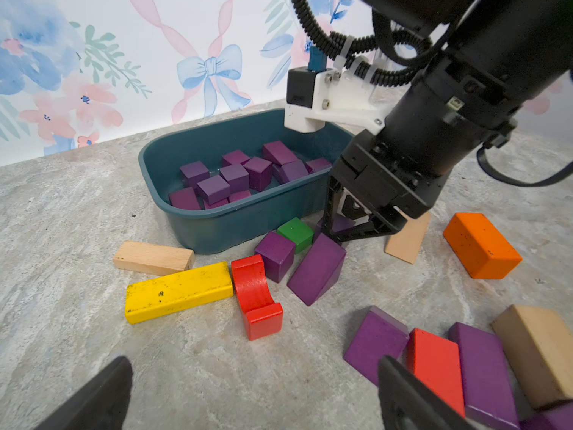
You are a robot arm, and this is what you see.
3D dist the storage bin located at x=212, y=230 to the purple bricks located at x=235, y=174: 10.2 centimeters.
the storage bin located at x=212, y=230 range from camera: 22.6 centimeters.
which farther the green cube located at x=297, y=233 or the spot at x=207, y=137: The spot at x=207, y=137.
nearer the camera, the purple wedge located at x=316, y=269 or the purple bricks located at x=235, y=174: The purple wedge.
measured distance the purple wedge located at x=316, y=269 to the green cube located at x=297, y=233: 5.1 centimeters.
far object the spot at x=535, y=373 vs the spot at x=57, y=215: The spot at x=57, y=215.
